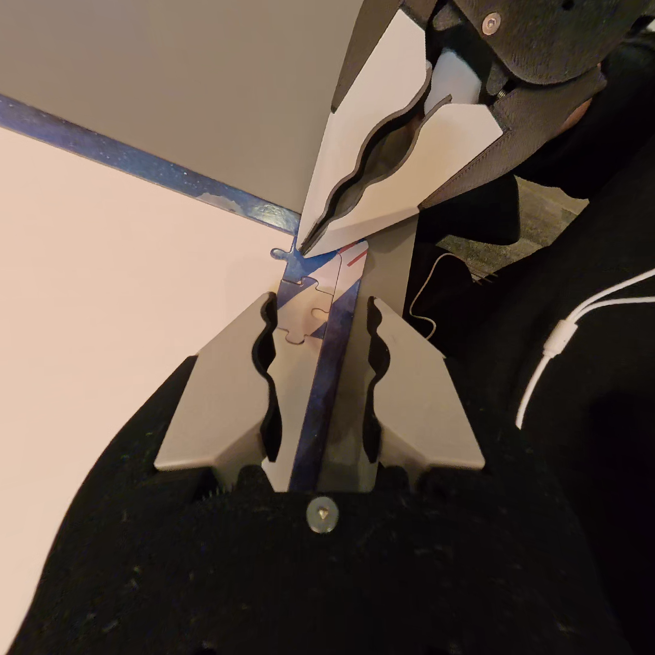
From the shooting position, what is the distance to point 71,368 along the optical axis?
12.3 centimetres

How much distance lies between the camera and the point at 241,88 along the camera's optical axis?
6.53 inches

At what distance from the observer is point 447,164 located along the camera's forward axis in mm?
118

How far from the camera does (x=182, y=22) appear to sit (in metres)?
0.161

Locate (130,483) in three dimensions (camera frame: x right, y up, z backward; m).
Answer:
(-0.042, -0.033, -0.058)

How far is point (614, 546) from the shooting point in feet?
0.368

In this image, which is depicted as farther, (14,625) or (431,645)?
(14,625)

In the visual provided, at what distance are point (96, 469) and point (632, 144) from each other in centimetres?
32.0

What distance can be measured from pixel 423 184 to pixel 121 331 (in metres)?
0.155

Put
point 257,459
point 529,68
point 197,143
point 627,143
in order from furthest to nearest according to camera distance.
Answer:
1. point 627,143
2. point 197,143
3. point 529,68
4. point 257,459

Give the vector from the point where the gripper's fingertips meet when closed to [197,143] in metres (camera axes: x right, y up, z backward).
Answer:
(-0.073, 0.088, -0.001)

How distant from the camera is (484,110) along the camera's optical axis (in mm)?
109

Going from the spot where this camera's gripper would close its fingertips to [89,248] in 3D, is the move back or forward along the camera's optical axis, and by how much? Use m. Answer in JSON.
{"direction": "back", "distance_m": 0.021}

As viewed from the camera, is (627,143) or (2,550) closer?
(2,550)

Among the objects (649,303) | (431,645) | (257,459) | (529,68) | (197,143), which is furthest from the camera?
(197,143)

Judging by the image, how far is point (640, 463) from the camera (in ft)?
0.368

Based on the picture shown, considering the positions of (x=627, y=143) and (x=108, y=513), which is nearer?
(x=108, y=513)

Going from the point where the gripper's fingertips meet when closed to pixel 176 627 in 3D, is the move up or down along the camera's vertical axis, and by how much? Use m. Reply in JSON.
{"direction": "down", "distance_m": 0.056}

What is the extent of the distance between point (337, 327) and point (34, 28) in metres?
0.215

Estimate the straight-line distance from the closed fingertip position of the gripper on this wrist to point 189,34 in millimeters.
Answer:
177

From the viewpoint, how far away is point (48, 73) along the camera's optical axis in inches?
5.39

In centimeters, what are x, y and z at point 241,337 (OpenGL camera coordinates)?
(-3.2, -0.4, -10.2)

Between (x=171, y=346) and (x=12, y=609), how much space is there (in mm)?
113

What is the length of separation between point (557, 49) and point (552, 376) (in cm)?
13.5

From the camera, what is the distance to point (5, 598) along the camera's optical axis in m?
0.106

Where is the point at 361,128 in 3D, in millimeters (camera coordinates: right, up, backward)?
(15, 87, -121)

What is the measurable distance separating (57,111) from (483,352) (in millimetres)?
259
